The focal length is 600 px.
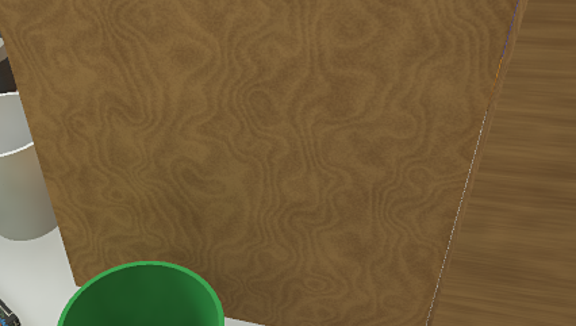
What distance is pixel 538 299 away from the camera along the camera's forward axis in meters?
0.359

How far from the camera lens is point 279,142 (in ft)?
1.081

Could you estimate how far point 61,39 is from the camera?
312 millimetres

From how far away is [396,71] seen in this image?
0.292 m

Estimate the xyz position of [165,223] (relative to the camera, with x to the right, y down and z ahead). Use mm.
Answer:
(-80, 40, 387)

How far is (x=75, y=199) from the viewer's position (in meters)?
0.390

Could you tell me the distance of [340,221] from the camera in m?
0.357

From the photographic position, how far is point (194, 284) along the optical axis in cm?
34.8

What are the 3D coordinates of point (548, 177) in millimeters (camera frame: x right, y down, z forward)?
(121, 7, 307)

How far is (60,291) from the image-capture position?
0.447 metres

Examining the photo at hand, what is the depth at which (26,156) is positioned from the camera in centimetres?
42.8

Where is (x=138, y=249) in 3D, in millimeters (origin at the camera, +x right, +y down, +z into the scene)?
(-104, 60, 409)
